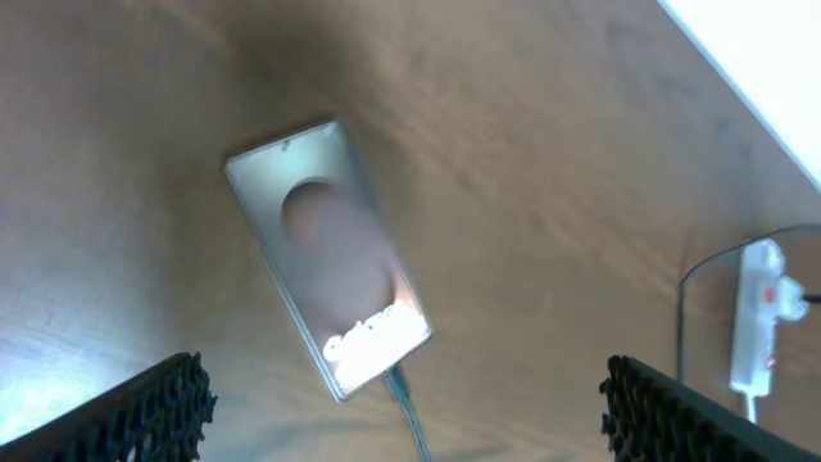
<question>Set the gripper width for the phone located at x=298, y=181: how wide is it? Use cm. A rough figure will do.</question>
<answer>Around 8 centimeters.</answer>
